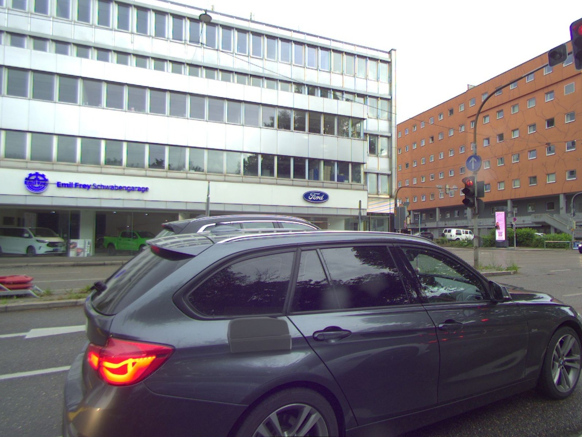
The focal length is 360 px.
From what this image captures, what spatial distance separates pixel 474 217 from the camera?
2515 inches

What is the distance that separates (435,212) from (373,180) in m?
45.6

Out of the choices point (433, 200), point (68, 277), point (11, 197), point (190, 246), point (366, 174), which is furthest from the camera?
point (433, 200)

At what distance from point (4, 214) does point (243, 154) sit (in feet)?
74.4

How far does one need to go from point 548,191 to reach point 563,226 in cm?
752

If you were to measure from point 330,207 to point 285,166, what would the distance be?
7878 millimetres

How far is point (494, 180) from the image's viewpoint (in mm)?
60221

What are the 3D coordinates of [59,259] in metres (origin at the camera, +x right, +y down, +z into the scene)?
(-11.70, 1.98, 18.69)

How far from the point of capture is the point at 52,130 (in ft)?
71.7

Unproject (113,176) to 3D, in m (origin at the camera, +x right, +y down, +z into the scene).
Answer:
(-10.96, -2.49, 22.70)

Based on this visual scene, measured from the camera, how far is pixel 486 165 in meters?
61.8

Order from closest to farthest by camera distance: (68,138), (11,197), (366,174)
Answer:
1. (11,197)
2. (68,138)
3. (366,174)

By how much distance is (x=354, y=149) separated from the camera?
93.5 feet

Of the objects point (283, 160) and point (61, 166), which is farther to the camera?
point (283, 160)

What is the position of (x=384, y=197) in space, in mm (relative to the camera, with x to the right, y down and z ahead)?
(8802, -1926, 33327)

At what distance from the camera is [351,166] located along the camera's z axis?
28.6 metres

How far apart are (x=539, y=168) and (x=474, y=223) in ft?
47.4

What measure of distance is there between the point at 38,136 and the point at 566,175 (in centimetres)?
6105

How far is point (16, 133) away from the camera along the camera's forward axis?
22.9 metres

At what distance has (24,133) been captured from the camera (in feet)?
70.3

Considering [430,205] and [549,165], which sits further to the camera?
[430,205]

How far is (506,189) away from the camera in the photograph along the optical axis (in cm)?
5814
